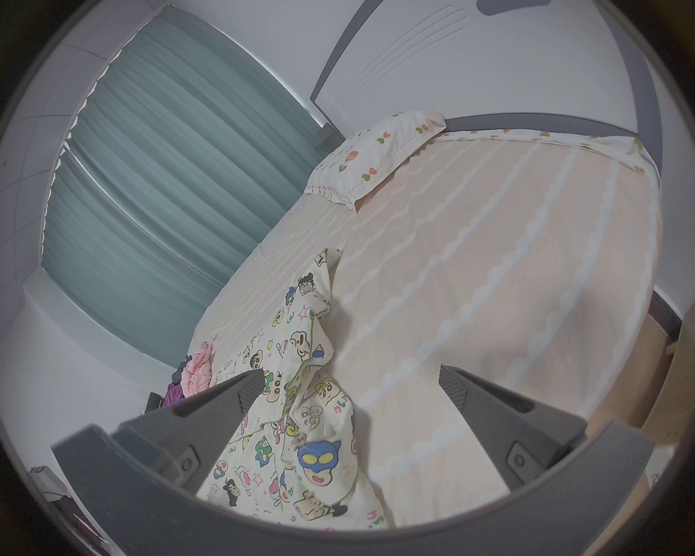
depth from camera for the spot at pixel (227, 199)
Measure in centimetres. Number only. 130.2
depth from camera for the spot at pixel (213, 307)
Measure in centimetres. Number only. 123.3
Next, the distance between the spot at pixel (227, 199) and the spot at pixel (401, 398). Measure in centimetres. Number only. 171.7
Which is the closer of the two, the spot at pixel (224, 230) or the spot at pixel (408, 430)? spot at pixel (408, 430)
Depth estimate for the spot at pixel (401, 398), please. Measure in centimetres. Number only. 16.7
